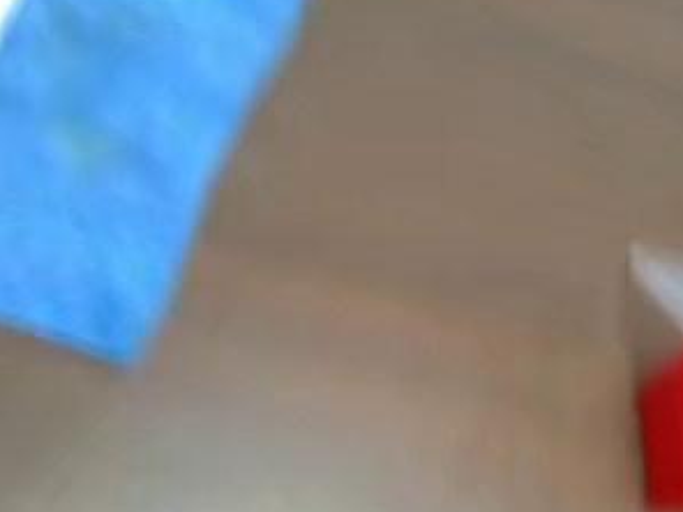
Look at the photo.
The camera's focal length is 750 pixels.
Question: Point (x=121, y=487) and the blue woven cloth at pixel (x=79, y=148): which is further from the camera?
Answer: blue woven cloth at pixel (x=79, y=148)

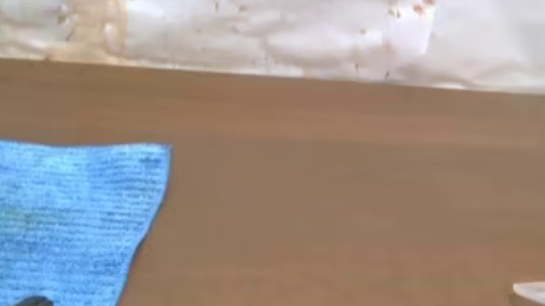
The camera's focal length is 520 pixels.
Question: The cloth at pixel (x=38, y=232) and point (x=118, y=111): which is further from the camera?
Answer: point (x=118, y=111)

